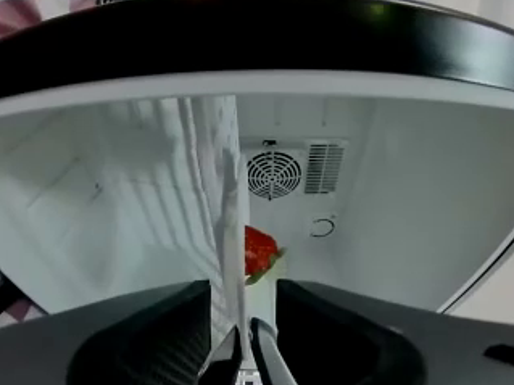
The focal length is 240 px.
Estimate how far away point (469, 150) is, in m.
0.143
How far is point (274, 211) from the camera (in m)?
0.375
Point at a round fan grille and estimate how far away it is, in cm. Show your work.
Pixel: (277, 178)
Edges: (249, 177), (302, 172)
Apparent size = sqrt((302 - 249)**2 + (177 - 172)**2) = 53 px
Physical size ~ 7.2 cm
Depth = focal length * physical size / apparent size = 240 * 7.2 / 53 = 32.6 cm
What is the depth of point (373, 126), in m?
0.287
